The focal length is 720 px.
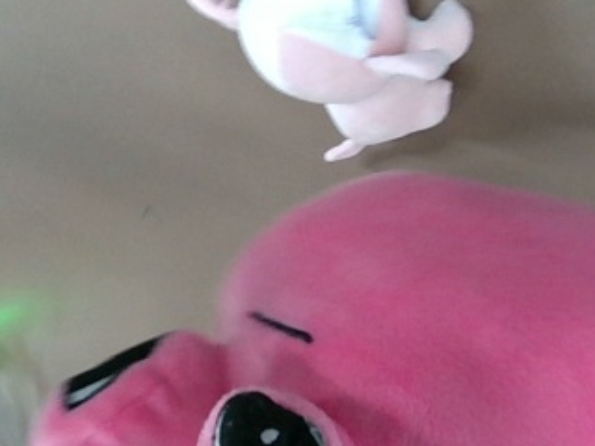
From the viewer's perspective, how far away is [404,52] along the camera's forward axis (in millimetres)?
448

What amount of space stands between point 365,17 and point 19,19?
0.55 meters

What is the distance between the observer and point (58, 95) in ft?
2.64

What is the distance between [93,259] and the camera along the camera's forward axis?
2.725 ft

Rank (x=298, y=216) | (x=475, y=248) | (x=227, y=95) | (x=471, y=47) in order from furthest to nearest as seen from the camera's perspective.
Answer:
(x=227, y=95) → (x=471, y=47) → (x=298, y=216) → (x=475, y=248)

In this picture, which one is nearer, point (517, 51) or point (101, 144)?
point (517, 51)

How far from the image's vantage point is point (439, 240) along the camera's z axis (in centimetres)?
22.2

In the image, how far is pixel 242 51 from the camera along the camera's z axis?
0.65 metres

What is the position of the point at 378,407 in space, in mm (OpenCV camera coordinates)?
(21, 48, 186)

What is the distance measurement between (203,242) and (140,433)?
0.56 metres

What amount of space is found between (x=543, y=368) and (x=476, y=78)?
1.236 ft

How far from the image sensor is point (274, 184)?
0.66 meters

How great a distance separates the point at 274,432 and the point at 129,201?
2.142 feet

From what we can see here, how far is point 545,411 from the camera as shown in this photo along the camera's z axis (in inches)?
7.41

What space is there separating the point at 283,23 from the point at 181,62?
0.976 feet

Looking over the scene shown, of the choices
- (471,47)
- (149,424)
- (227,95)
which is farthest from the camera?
(227,95)

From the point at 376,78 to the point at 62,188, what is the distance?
515 millimetres

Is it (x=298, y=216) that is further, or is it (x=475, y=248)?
(x=298, y=216)

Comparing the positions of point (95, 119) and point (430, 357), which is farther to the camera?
point (95, 119)

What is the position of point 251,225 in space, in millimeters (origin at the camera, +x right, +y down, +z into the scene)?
(-43, 3, 684)

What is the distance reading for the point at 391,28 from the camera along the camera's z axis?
1.403ft

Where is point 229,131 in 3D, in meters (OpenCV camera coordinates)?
(-0.064, -0.085, 0.677)

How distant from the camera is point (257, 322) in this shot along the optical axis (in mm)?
212
